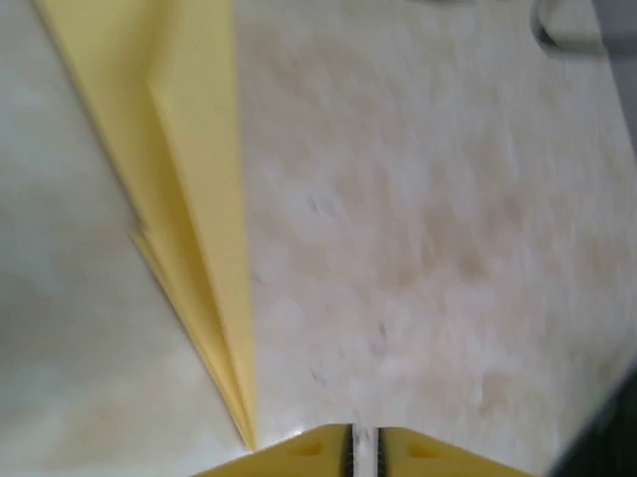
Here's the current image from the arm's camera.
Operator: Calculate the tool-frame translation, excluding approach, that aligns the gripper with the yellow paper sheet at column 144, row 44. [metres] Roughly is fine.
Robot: 0.09 metres to the left, 0.07 metres up
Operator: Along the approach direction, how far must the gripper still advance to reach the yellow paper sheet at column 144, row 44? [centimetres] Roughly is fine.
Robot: 13 centimetres
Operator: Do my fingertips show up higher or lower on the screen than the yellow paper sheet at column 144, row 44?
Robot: lower
